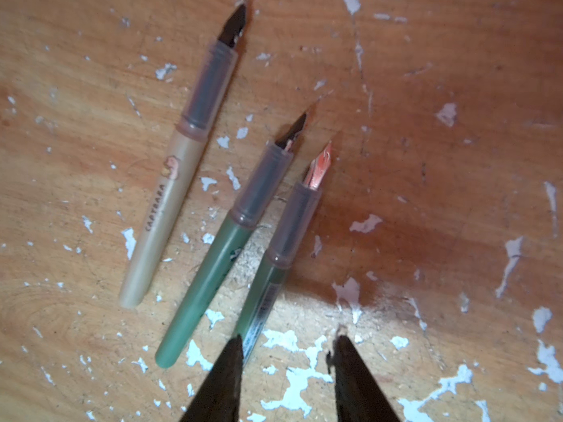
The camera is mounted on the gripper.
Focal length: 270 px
how long is the thing, the tan pen located at (180, 173)
Give it in cm. Answer: 12.4
For this image, determine the depth of the dark green pen located at (276, 251). Give it in cm. Answer: 10.2
What distance separates the tan pen located at (180, 173) from the camera, in cm? Answer: 10.4
